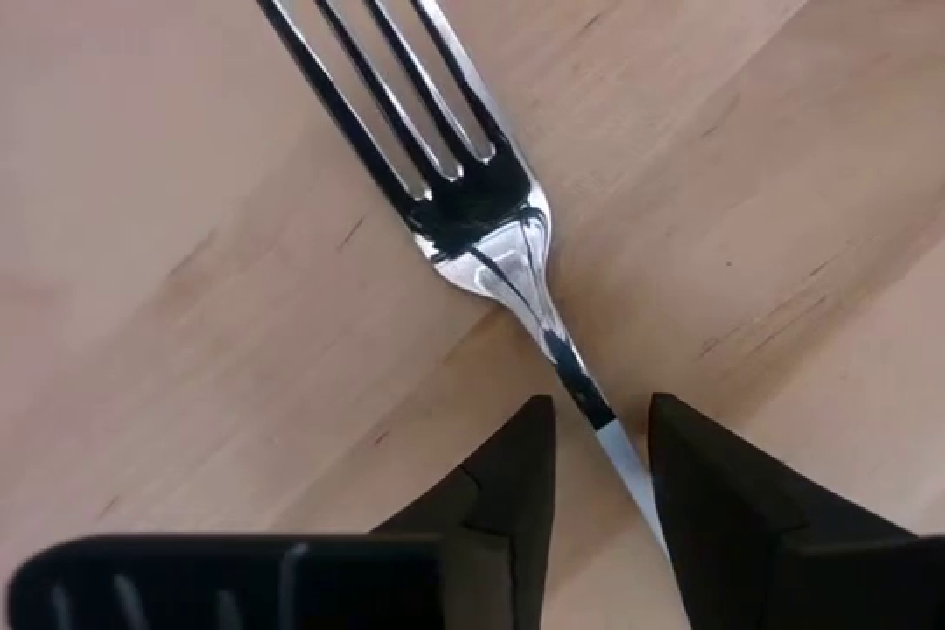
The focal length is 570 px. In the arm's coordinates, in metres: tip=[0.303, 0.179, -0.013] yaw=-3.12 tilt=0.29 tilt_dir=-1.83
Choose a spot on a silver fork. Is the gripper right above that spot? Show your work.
Silver fork: at (475, 216)
Spot straight below the gripper: (610, 413)
Error right in the picture ≈ -0.025 m
Error up in the picture ≈ 0.037 m
Picture right, in the arm's axes = (cos(yaw), sin(yaw)) = (cos(-3.12), sin(-3.12)) = (-1.000, -0.022)
Picture up, in the arm's axes = (-sin(yaw), cos(yaw)) = (0.022, -1.000)
Move = error right · picture right + error up · picture up = -0.025 · (-1.000, -0.022) + 0.037 · (0.022, -1.000) = (0.026, -0.036) m
Target = tip + move = (0.303, 0.179) + (0.026, -0.036) = (0.329, 0.143) m
Distance to move = √(0.026² + (-0.036)²) = 0.044 m
Lined up (within 0.02 m)? 0.044 ≥ 0.02, so no
